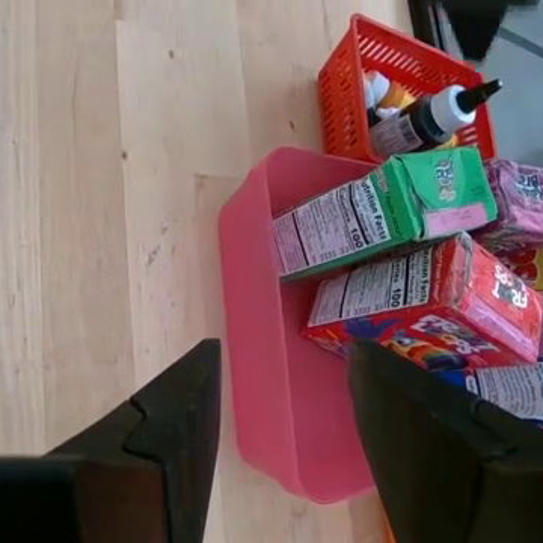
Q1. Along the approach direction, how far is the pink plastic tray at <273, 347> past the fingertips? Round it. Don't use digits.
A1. twelve centimetres

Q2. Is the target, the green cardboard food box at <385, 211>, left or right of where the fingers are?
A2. right

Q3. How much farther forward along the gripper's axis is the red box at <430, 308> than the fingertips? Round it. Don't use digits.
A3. twelve centimetres

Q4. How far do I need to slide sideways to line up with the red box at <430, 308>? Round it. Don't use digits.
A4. right: eight centimetres

